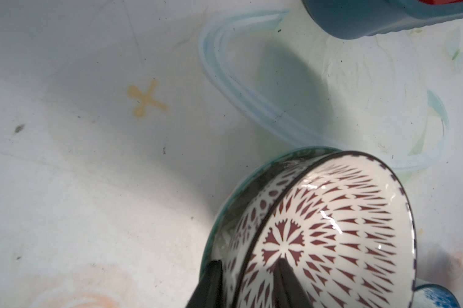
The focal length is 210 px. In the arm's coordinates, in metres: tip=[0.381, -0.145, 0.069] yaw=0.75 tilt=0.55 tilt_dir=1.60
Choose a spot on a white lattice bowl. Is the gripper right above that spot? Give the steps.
White lattice bowl: pixel (326, 235)
Going straight down, the gripper lands at: (217, 214)
Error right in the image ≈ 0.066 m
Error up in the image ≈ -0.010 m
Image right, in the arm's axes = (cos(yaw), sin(yaw)) = (cos(0.75), sin(0.75)) = (0.732, 0.682)
Image up, in the arm's axes = (-sin(yaw), cos(yaw)) = (-0.682, 0.732)
Move = error right × image right + error up × image up = 0.066 × (0.732, 0.682) + (-0.010) × (-0.682, 0.732) = (0.055, 0.038) m
Target = tip + move = (0.381, -0.145) + (0.055, 0.038) = (0.436, -0.107) m
Distance to move = √(0.055² + 0.038²) = 0.067 m
Lined up (within 0.02 m)? 0.067 ≥ 0.02, so no
